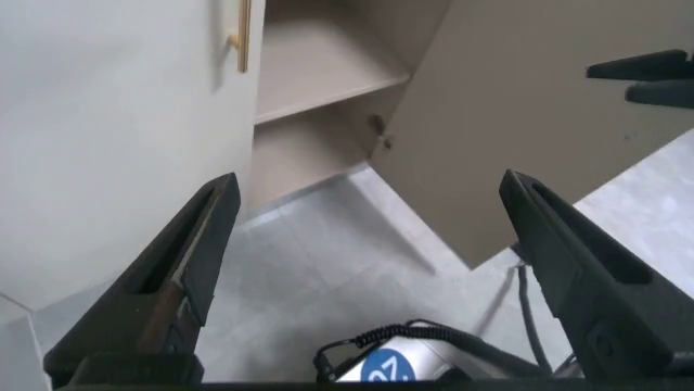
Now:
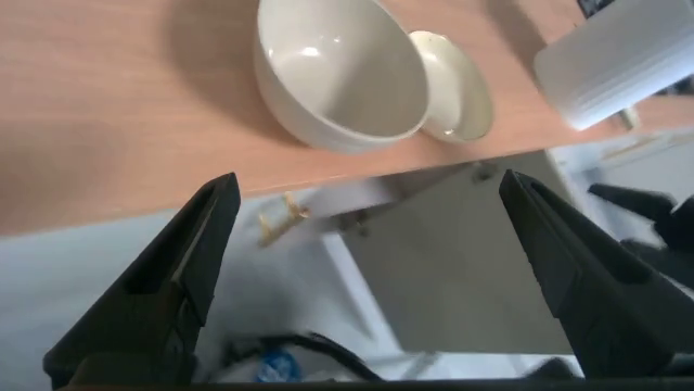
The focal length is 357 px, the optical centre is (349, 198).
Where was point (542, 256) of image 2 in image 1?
on the gripper
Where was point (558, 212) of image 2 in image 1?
on the gripper
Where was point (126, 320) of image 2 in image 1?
on the gripper
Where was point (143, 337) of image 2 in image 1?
on the gripper
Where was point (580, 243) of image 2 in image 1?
on the gripper
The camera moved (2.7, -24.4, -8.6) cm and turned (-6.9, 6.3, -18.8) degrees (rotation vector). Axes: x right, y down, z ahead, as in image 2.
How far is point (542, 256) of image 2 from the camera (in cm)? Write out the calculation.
Same point in image 1: it moves with the camera, so can't triangulate
Depth by eye: about 10.6 cm
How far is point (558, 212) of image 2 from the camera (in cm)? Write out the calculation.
Same point in image 1: it moves with the camera, so can't triangulate
Depth by eye: about 10.5 cm
